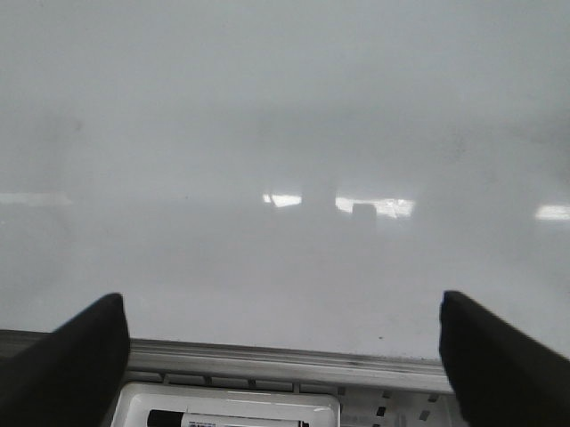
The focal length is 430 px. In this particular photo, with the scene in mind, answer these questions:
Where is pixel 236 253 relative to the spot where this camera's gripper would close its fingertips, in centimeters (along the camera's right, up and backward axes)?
(-3.3, 0.2, -15.0)

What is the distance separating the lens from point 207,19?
255 millimetres

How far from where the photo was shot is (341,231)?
0.857ft

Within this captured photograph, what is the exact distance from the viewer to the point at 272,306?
0.881 ft

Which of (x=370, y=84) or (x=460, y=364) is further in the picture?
(x=370, y=84)

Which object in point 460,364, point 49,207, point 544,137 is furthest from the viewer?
point 49,207

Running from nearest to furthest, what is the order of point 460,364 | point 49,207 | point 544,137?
point 460,364 → point 544,137 → point 49,207

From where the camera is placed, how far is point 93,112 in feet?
0.871

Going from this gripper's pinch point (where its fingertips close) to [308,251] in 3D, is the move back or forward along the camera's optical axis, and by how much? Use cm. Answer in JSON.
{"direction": "forward", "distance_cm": 14.6}

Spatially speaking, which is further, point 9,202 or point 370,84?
point 9,202

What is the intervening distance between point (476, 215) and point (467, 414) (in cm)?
17.6

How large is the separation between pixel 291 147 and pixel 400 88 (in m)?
0.071

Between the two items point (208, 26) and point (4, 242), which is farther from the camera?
point (4, 242)

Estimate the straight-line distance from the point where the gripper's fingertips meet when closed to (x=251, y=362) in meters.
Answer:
0.166

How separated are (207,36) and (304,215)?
0.392 ft

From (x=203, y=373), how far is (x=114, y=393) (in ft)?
0.588

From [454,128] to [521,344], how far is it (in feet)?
0.606

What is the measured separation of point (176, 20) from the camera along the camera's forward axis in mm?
256

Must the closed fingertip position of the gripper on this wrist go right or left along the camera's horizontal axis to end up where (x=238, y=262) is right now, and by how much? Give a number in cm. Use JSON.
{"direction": "left", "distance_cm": 3.2}

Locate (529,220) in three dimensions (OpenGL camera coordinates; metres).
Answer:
(0.139, -0.009, -0.253)

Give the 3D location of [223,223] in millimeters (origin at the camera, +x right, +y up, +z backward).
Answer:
(-40, -12, -266)

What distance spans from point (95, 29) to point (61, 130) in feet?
0.209

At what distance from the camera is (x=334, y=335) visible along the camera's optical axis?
0.876ft

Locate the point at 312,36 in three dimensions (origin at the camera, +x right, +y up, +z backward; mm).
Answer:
(13, 96, -251)

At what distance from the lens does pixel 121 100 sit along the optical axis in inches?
10.37

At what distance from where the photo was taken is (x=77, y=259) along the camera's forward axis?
0.904 feet

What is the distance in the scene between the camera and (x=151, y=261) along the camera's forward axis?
0.272m
